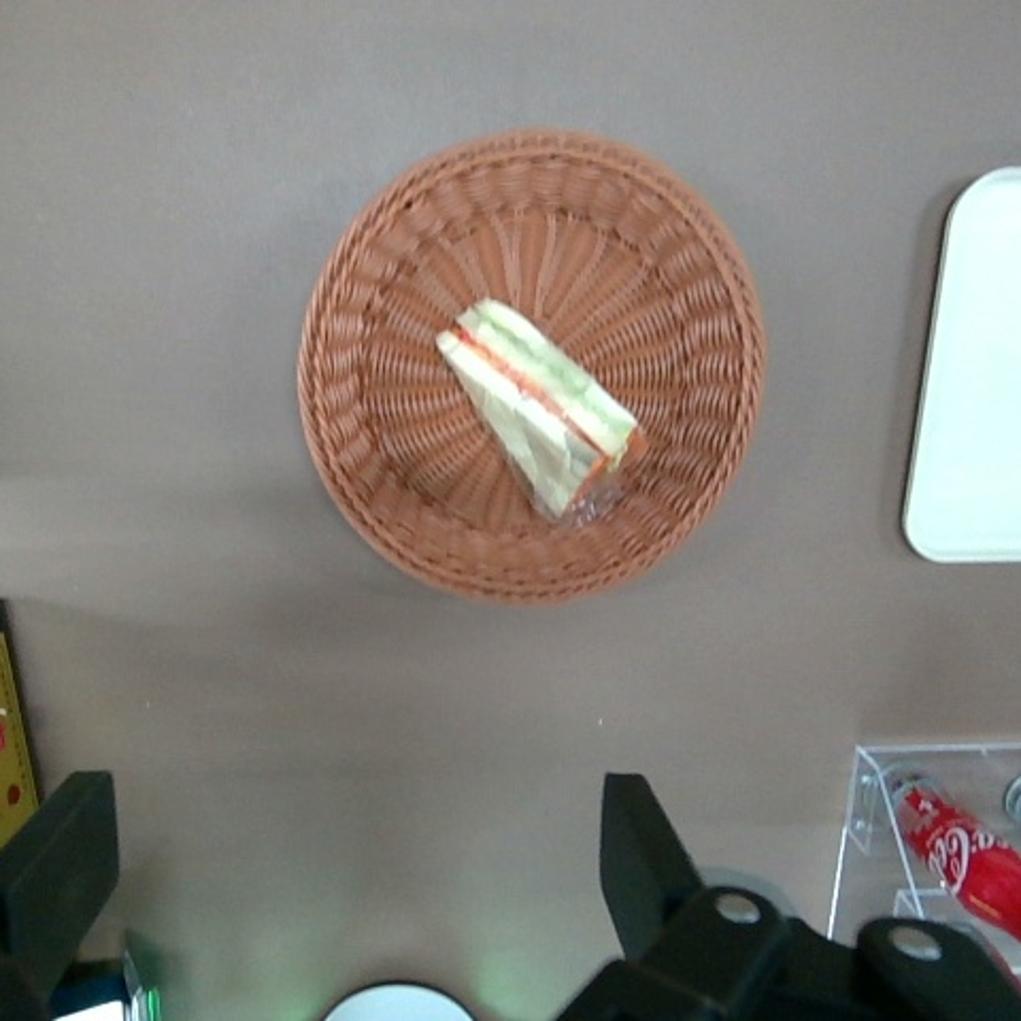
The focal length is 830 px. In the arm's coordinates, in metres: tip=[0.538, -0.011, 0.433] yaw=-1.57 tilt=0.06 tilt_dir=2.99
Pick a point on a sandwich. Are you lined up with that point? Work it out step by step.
Sandwich: at (545, 405)
Where the gripper would land: (411, 460)
Gap right in the picture ≈ 0.079 m
Gap up in the picture ≈ 0.046 m
Picture right, in the arm's axes = (cos(yaw), sin(yaw)) = (cos(-1.57), sin(-1.57)) = (0.001, -1.000)
Picture up, in the arm's axes = (-sin(yaw), cos(yaw)) = (1.000, 0.001)
Move = gap right × picture right + gap up × picture up = 0.079 × (0.001, -1.000) + 0.046 × (1.000, 0.001) = (0.046, -0.079) m
Goal = tip + move = (0.538, -0.011) + (0.046, -0.079) = (0.584, -0.090) m
Distance to move = √(0.046² + (-0.079)²) = 0.091 m
Lined up (within 0.02 m)? 0.091 ≥ 0.02, so no
